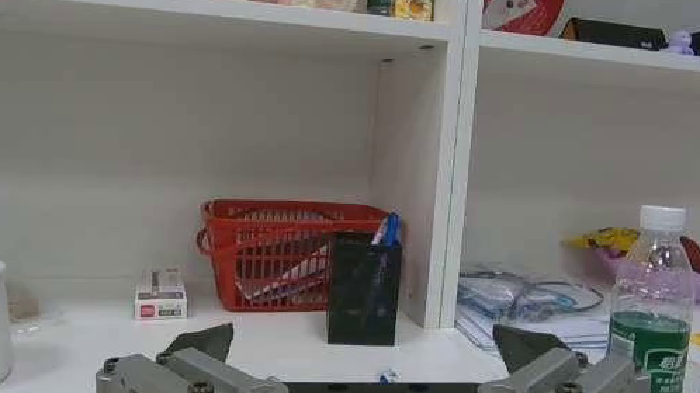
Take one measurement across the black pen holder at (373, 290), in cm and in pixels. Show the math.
True size ≈ 7.2 cm
Opposite edges: (329, 287), (398, 292)
Size in pixels = √((398 − 329)² + (292 − 287)²) = 69 px
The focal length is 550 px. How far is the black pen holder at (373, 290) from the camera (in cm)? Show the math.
Distance from the camera = focal length × true size / size in pixels = 550 × 7.2 / 69 = 57.4 cm
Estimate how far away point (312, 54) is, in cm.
75.0
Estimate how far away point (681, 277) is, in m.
0.429
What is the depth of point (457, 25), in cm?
59.5
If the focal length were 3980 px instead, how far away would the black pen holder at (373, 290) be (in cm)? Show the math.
Distance from the camera = focal length × true size / size in pixels = 3980 × 7.2 / 69 = 415.3 cm
